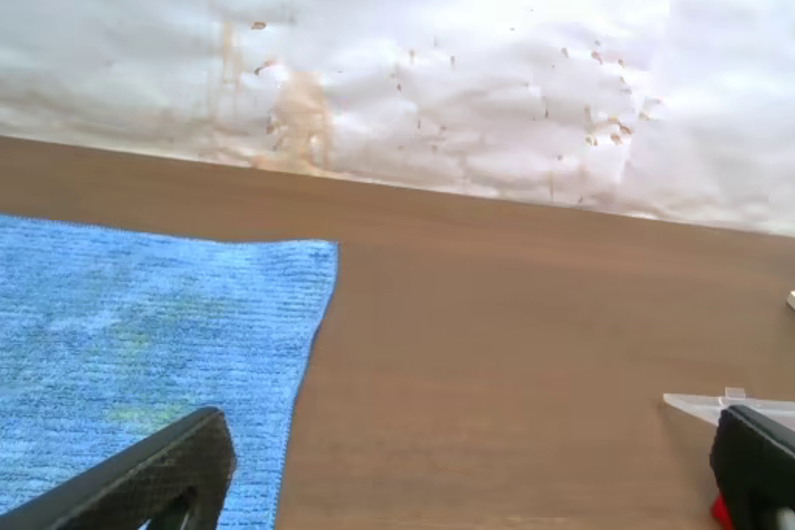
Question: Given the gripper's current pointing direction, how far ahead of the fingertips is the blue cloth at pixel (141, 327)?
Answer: 19.6 centimeters

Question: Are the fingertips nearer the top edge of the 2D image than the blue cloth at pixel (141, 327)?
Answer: no

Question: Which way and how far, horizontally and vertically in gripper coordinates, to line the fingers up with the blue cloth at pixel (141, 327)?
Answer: left: 23.0 centimeters; down: 12.3 centimeters

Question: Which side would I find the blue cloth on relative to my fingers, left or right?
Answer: left

